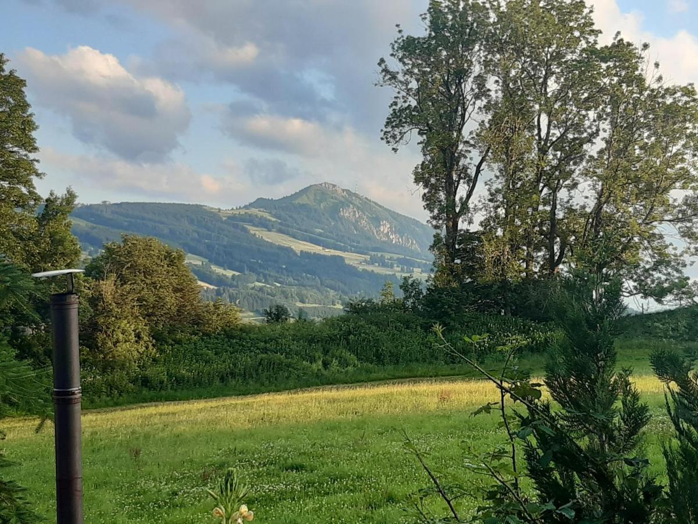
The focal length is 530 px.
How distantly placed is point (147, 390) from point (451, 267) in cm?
1886

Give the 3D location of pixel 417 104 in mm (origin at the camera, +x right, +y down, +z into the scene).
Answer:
(4413, -10160, 34438)

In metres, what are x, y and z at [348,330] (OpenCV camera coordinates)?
(-0.02, 3.73, 29.09)

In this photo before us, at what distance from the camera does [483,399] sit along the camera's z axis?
15570mm

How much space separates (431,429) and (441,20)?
2890 cm

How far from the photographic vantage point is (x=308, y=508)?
712 cm

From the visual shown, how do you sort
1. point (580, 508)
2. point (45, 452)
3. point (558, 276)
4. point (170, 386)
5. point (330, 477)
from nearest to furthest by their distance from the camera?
1. point (580, 508)
2. point (558, 276)
3. point (330, 477)
4. point (45, 452)
5. point (170, 386)

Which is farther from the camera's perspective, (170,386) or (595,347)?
(170,386)

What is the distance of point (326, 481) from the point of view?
8.49 meters

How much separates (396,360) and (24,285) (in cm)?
2346

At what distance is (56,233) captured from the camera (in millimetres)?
25250

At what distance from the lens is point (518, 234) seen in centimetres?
3238

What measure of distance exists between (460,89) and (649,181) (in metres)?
12.5

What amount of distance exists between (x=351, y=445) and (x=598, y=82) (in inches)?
1142

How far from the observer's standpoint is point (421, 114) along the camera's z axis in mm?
33375

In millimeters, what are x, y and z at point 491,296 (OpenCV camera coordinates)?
(8769, 2125, 32750)

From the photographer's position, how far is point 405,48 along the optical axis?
34.3 m

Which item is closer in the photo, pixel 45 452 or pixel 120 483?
pixel 120 483

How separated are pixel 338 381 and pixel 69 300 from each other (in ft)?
72.0

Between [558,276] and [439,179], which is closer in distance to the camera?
[558,276]

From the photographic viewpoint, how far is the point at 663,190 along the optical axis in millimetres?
31641

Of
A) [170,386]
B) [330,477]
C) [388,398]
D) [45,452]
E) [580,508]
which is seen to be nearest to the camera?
[580,508]

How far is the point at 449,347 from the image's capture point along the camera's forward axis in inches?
122
